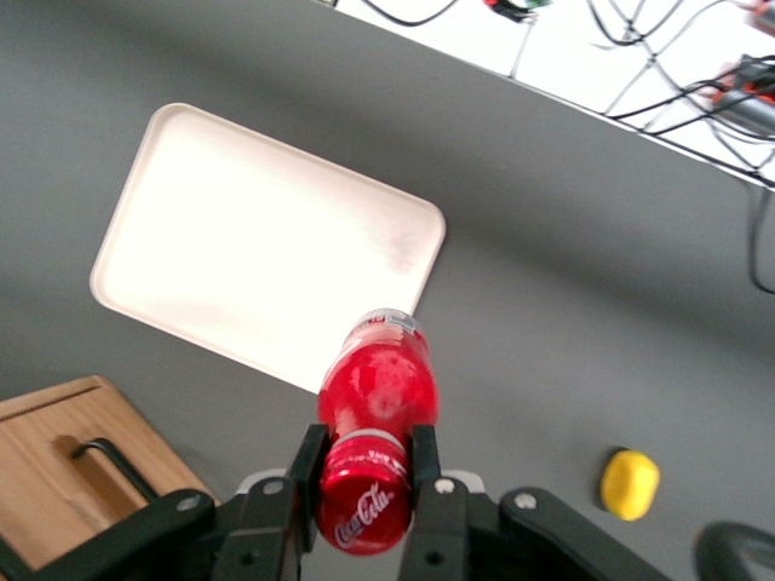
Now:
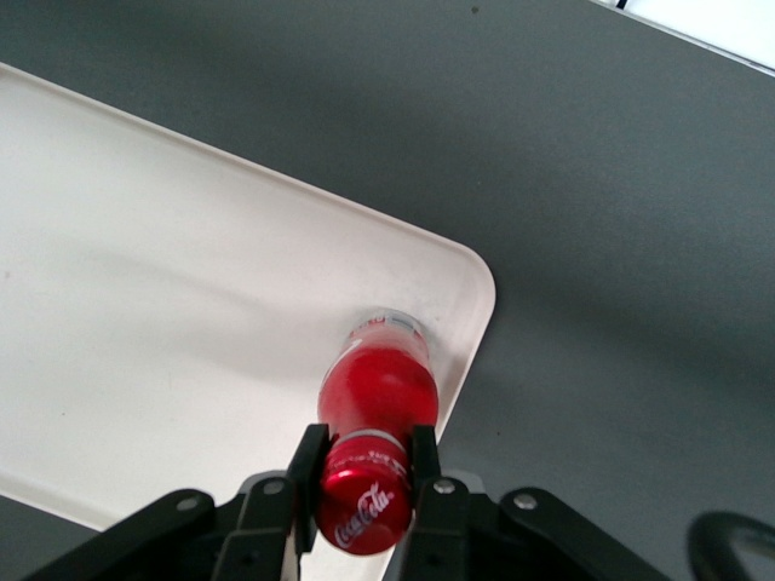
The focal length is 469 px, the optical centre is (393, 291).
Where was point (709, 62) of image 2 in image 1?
[559, 111]
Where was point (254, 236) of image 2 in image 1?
[316, 199]
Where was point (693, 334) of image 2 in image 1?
[554, 257]
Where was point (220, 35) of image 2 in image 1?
[302, 93]
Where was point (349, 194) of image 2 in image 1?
[367, 177]
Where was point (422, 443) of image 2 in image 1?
on the gripper
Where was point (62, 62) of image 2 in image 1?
[219, 106]
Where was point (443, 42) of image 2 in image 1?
[419, 99]
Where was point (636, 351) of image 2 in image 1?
[522, 266]
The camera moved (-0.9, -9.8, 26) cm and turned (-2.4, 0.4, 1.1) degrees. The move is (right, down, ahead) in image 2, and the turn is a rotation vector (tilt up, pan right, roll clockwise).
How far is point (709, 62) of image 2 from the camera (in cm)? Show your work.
Match in image 1: (559, 111)
Lens distortion: small
Without the rotation = (559, 111) rotated by (2.4, -0.4, -1.1) degrees = (554, 85)
Disparity in x = 554 - 709 = -155 px
Pixels from centre = 554 - 393 = 161 px
Depth = (focal length * move right - pixels from centre * move ahead) / disparity = (469 * (-0.9) - 161 * 26) / (-155) = (-422.1 - 4186) / (-155) = -4608.1 / (-155) = 29.7 cm
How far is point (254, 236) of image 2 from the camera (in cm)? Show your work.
Match in image 1: (316, 199)
Lens distortion: small
Without the rotation = (316, 199) rotated by (2.4, -0.4, -1.1) degrees = (310, 180)
Disparity in x = 310 - 254 = 56 px
Pixels from centre = 310 - 393 = -83 px
Depth = (focal length * move right - pixels from centre * move ahead) / disparity = (469 * (-0.9) - (-83) * 26) / 56 = (-422.1 - (-2158)) / 56 = 1735.9 / 56 = 31.0 cm
